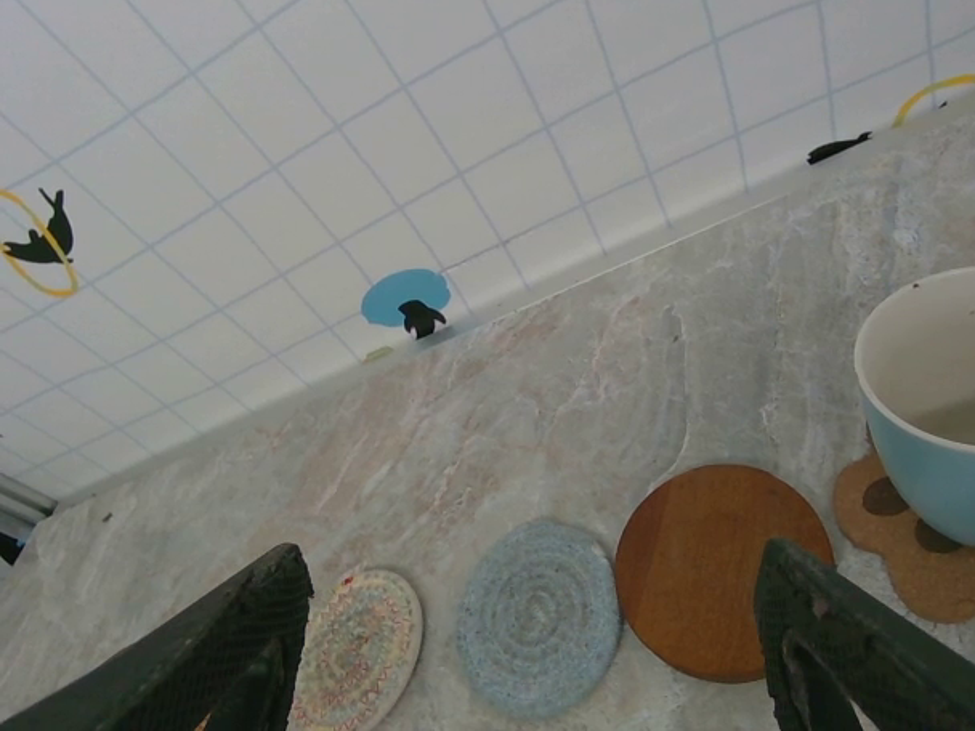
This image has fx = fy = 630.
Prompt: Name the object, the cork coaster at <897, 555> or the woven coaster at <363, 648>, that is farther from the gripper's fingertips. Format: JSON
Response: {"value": "woven coaster"}

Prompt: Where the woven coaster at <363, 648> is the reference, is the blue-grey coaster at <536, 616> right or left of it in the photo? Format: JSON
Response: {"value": "right"}

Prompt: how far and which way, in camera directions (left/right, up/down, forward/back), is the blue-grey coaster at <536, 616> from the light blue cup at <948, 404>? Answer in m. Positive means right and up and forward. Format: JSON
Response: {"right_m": -0.185, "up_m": -0.124, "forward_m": 0.067}

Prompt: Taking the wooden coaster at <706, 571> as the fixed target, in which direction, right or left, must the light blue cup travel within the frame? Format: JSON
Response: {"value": "left"}

